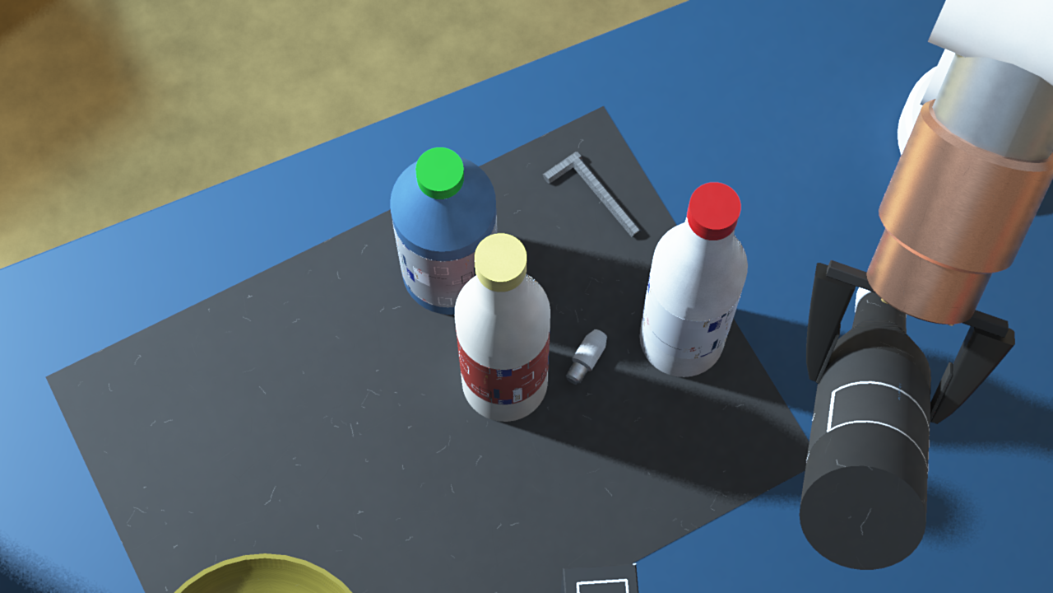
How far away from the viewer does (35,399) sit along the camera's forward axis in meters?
1.227

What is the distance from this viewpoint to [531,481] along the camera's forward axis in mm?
1207

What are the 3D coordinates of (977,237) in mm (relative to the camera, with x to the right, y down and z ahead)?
(219, -29, 854)

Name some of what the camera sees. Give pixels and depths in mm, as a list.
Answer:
- hex key (596, 189): 1275 mm

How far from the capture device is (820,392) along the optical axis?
0.926 metres

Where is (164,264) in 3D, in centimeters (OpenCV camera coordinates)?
(-26.0, -2.3, 126.3)

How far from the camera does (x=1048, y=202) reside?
50.41 inches

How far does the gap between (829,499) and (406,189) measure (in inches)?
15.74

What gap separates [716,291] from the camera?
1093 millimetres

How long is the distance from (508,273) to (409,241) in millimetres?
147

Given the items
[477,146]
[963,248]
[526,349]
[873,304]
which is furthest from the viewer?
[477,146]

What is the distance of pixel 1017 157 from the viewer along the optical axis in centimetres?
83.8

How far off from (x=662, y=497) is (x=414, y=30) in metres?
1.156

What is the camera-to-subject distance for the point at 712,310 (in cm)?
110.8

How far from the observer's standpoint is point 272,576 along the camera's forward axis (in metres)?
1.161

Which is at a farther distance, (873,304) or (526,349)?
(526,349)

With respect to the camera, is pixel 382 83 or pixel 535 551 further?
pixel 382 83

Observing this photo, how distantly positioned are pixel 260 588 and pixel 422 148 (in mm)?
343
